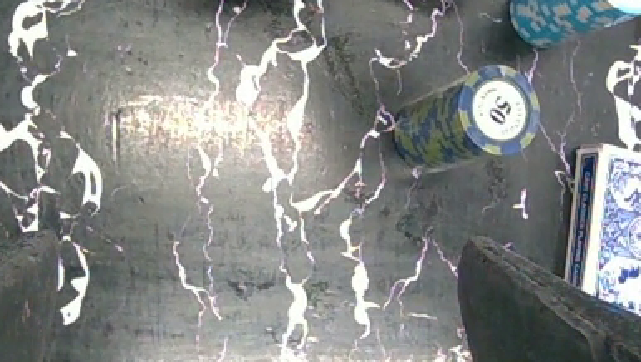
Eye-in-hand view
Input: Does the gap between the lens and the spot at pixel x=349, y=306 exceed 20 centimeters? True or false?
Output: true
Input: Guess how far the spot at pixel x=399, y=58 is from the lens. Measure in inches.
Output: 14.9 inches
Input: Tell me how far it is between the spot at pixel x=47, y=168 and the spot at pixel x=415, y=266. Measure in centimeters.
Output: 18.7 centimeters
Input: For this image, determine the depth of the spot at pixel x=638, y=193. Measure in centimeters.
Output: 39.5 centimeters
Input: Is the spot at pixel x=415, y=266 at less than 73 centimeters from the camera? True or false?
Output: true
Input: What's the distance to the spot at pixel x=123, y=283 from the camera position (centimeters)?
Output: 32.5 centimeters
